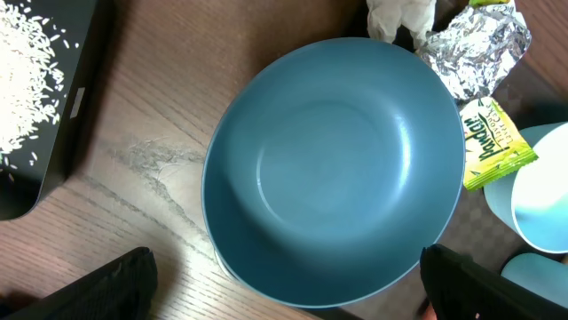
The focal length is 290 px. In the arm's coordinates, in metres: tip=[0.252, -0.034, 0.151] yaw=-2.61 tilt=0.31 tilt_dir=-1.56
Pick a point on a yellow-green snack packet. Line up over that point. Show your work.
Yellow-green snack packet: at (500, 151)
Where the gripper would land: (256, 168)
Error right in the picture ≈ 0.195 m
Error up in the picture ≈ 0.018 m
Picture right, in the arm's axes = (cos(yaw), sin(yaw)) = (cos(-2.61), sin(-2.61)) = (-0.862, -0.507)
Picture up, in the arm's axes = (-sin(yaw), cos(yaw)) = (0.507, -0.862)
Move = error right × picture right + error up × picture up = 0.195 × (-0.862, -0.507) + 0.018 × (0.507, -0.862) = (-0.159, -0.114) m
Goal = tip + move = (0.252, -0.034) + (-0.159, -0.114) = (0.093, -0.148) m
Length of the move = √((-0.159)² + (-0.114)²) = 0.196 m
Lined up before the move (within 0.02 m)? 0.196 ≥ 0.02, so no
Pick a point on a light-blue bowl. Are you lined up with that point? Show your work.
Light-blue bowl: at (334, 172)
Where the gripper would land: (256, 168)
Error right in the picture ≈ 0.070 m
Error up in the picture ≈ -0.006 m
Picture right, in the arm's axes = (cos(yaw), sin(yaw)) = (cos(-2.61), sin(-2.61)) = (-0.862, -0.507)
Picture up, in the arm's axes = (-sin(yaw), cos(yaw)) = (0.507, -0.862)
Move = error right × picture right + error up × picture up = 0.070 × (-0.862, -0.507) + (-0.006) × (0.507, -0.862) = (-0.063, -0.030) m
Goal = tip + move = (0.252, -0.034) + (-0.063, -0.030) = (0.189, -0.064) m
Length of the move = √((-0.063)² + (-0.030)²) = 0.070 m
Lined up (within 0.02 m)? 0.070 ≥ 0.02, so no
